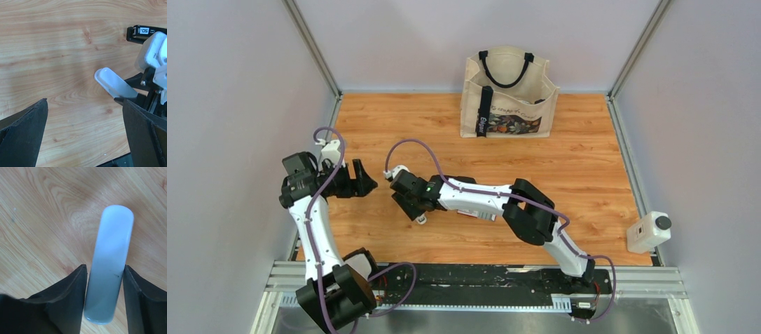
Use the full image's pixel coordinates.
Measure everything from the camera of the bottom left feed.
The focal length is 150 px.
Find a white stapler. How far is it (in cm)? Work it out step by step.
Location: (111, 247)
Edges: (95, 323), (120, 205)
Apparent size = sqrt((120 - 95)**2 + (323 - 205)**2) = 121 px
Real size ~ 10.1 cm
Depth = focal length * real size / apparent size = 150 * 10.1 / 121 = 12.5 cm
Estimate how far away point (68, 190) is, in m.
0.16
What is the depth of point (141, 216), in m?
0.16
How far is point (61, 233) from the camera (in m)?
0.17
